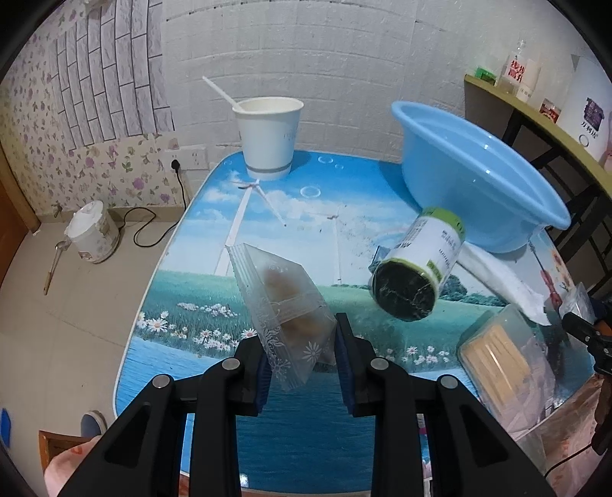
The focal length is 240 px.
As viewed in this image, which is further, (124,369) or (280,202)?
(280,202)

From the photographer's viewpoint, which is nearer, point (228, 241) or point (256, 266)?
point (256, 266)

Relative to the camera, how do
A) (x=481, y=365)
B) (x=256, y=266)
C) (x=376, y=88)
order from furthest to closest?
(x=376, y=88) > (x=481, y=365) > (x=256, y=266)

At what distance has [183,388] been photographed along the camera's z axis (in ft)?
0.214

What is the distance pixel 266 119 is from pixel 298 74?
1.566ft

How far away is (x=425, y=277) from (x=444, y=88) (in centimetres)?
69.7

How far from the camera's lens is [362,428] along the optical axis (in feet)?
0.354

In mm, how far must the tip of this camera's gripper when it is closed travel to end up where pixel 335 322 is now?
27

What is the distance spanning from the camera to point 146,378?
11.3cm

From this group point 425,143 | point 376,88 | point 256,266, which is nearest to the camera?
point 256,266

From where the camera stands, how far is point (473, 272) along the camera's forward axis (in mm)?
185

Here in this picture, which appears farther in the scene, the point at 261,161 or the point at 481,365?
the point at 261,161

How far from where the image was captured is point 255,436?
4.02 inches

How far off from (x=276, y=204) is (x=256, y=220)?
0.092 feet

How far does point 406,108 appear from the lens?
9.05 inches

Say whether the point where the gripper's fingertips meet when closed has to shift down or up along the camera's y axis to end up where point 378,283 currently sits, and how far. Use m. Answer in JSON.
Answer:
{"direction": "up", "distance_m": 0.019}

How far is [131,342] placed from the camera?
0.126 m

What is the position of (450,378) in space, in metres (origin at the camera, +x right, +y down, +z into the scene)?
(0.049, 0.041, 0.062)

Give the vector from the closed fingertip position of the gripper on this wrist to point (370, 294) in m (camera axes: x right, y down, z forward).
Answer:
(0.048, -0.009, 0.036)

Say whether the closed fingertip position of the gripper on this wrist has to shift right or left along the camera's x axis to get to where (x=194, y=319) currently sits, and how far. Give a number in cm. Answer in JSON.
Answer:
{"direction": "left", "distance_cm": 7.6}

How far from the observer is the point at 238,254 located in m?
0.097

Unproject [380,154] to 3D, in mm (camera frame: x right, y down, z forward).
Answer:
(241, -338, 676)

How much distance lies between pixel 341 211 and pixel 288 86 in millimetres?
528

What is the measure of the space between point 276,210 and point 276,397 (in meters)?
0.160

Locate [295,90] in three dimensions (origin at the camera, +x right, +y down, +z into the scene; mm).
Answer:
(-28, -467, 527)

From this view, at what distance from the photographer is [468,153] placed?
277 mm

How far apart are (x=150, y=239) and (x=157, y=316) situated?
0.937 m
